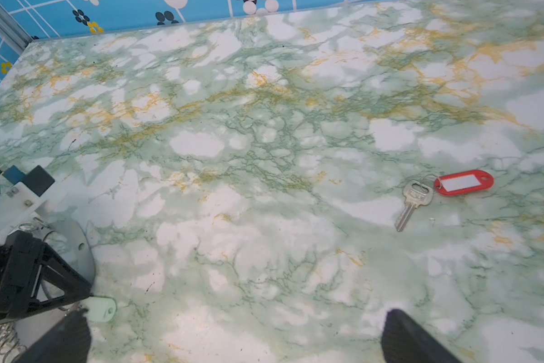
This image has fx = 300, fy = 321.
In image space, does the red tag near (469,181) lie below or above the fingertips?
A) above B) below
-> A
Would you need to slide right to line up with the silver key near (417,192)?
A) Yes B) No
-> A
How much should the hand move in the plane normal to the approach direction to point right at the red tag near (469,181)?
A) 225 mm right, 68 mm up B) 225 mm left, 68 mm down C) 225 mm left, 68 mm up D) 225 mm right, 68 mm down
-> D
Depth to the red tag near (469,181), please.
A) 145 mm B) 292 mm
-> B
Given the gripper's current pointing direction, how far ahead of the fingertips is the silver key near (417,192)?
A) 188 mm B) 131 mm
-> A
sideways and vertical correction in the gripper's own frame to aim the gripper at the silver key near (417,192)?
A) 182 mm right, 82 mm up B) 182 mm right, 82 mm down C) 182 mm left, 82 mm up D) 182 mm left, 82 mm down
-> B
